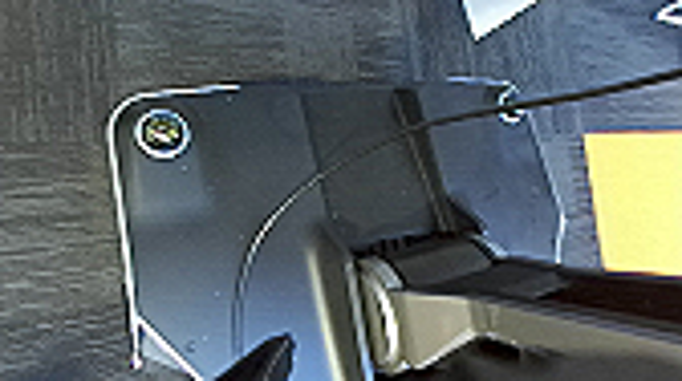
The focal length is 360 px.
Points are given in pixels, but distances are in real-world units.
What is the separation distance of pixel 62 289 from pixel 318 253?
0.44 meters

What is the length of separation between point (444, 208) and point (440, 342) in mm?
252

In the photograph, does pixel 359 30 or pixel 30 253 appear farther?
pixel 359 30

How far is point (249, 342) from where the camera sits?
15.24 inches

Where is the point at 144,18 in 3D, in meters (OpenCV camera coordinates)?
(-0.349, -0.332, 0.657)

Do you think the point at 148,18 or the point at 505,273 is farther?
the point at 148,18

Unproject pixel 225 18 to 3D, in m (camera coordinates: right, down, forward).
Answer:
(-0.219, -0.361, 0.717)

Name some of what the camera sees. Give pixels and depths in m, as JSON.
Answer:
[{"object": "yellow-orange panel", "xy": [635, 196], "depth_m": 1.127}]

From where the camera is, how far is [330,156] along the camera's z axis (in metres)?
0.52

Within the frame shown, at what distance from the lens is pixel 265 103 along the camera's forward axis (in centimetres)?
46.6

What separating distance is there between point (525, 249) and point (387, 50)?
1.813 feet

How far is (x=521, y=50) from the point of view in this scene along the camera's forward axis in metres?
1.04

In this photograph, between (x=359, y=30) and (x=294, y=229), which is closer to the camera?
(x=294, y=229)

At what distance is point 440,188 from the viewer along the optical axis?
54.0cm

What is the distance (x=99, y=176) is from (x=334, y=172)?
15.95 inches

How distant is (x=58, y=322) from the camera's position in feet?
1.85

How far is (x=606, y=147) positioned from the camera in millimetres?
1132

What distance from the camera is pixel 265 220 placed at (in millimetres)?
429
